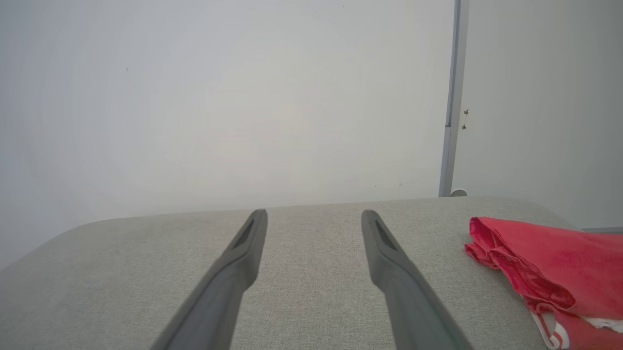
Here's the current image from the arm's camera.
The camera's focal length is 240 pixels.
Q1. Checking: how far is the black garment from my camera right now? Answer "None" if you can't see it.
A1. None

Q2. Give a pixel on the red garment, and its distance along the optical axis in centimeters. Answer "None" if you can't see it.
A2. 559,263, 22.8 centimeters

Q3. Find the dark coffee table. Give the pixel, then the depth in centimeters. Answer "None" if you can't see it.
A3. None

